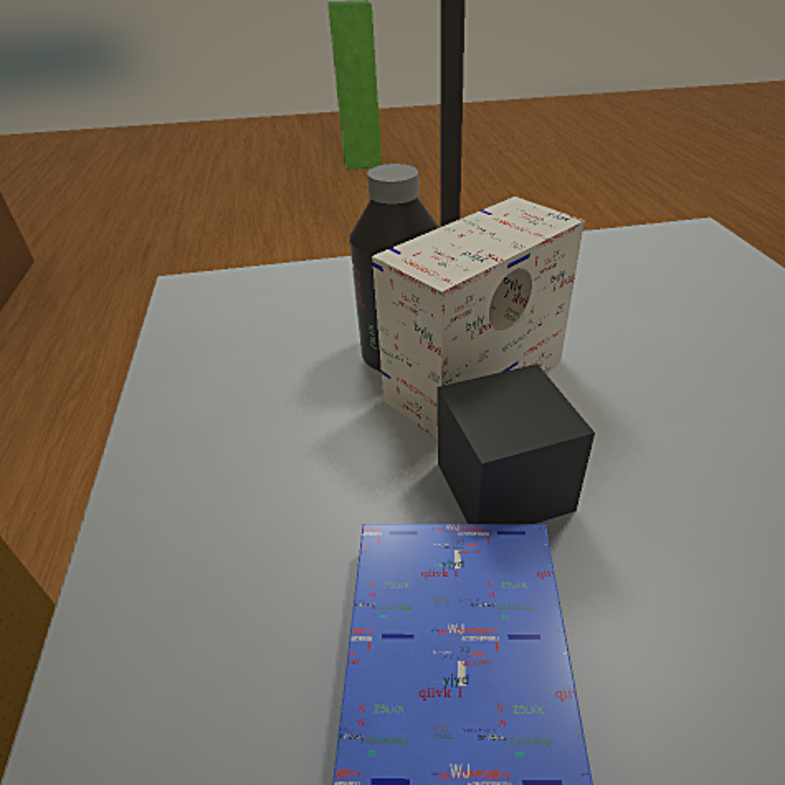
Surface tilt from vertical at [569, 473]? About 0 deg
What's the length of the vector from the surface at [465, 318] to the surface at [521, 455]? About 84 mm
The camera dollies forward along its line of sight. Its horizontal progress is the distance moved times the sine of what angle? About 51 deg
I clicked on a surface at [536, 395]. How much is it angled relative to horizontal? About 0 deg
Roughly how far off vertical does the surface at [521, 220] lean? About 90 deg
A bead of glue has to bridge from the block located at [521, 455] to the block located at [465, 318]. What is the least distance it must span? About 16 mm
